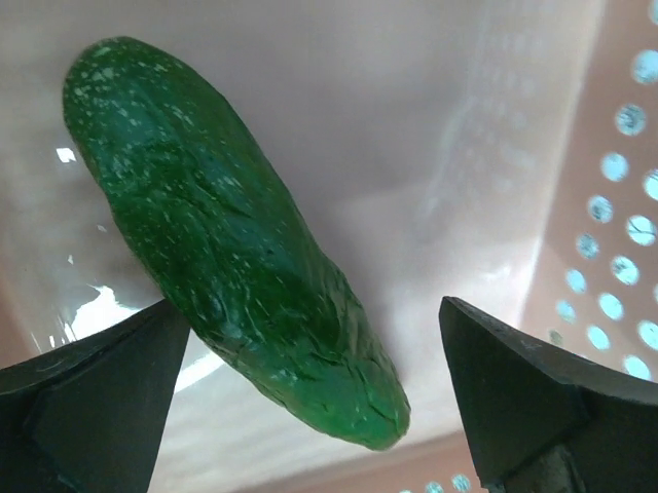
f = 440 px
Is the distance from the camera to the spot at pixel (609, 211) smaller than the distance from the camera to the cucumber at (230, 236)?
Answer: no
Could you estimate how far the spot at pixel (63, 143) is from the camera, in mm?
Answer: It's about 117 mm away.
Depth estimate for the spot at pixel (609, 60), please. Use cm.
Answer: That's 14.2 cm.
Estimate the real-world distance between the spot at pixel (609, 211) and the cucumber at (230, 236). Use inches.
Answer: Best guess: 5.0 in.
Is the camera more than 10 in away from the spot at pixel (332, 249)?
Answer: no
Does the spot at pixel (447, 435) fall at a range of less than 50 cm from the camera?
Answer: yes
